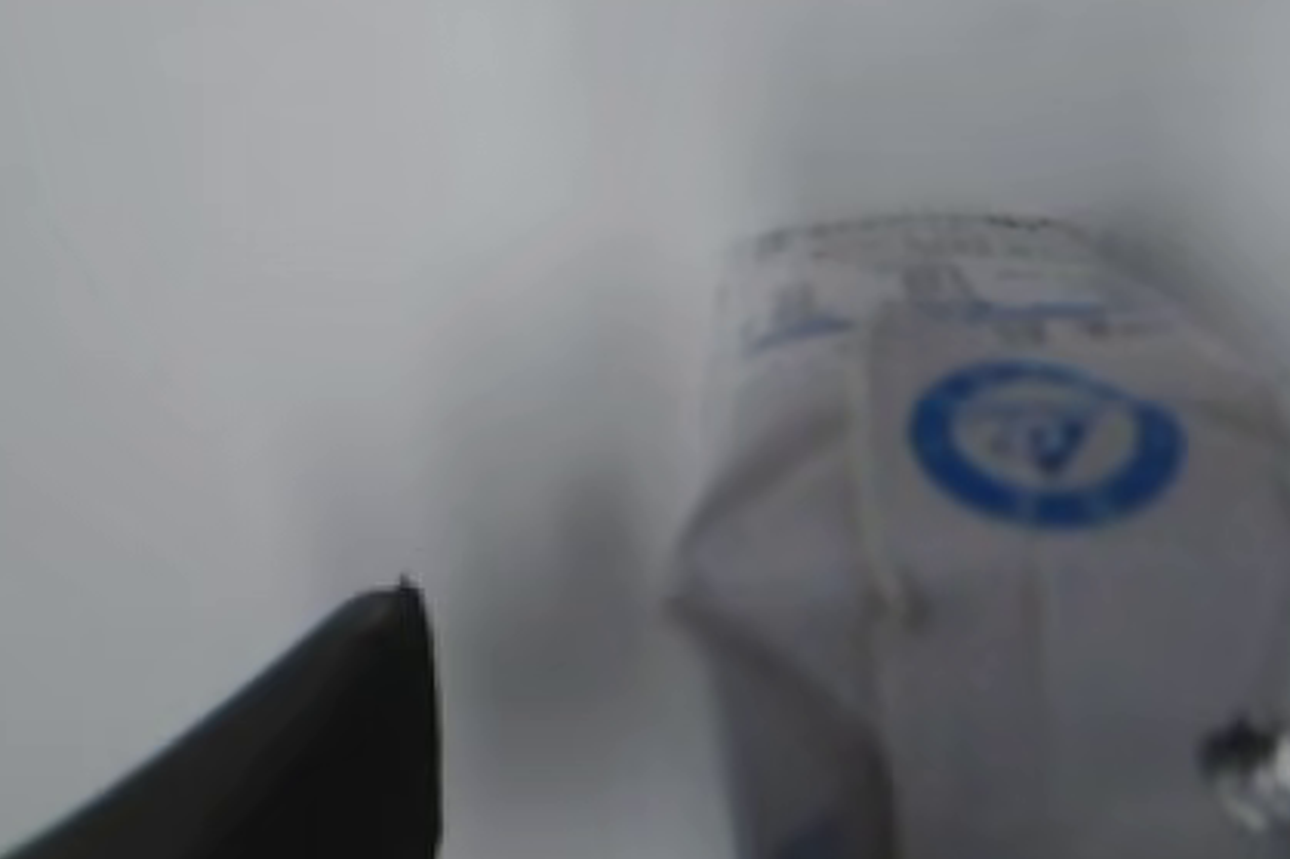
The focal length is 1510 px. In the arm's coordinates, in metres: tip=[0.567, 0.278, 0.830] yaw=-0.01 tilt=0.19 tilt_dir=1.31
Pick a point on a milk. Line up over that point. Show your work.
Milk: at (1026, 632)
Where the gripper would land: (829, 747)
Gap right in the picture ~ 0.008 m
Gap up in the picture ~ 0.025 m
Picture right, in the arm's axes = (cos(yaw), sin(yaw)) = (cos(-0.01), sin(-0.01)) = (1.000, -0.010)
Picture up, in the arm's axes = (-sin(yaw), cos(yaw)) = (0.010, 1.000)
Move = gap right * picture right + gap up * picture up = 0.008 * (1.000, -0.010) + 0.025 * (0.010, 1.000) = (0.008, 0.025) m
Goal = tip + move = (0.567, 0.278) + (0.008, 0.025) = (0.575, 0.303) m
Length of the move = sqrt(0.008**2 + 0.025**2) = 0.026 m
Lined up to begin with (within 0.02 m)? 0.026 >= 0.02, so no
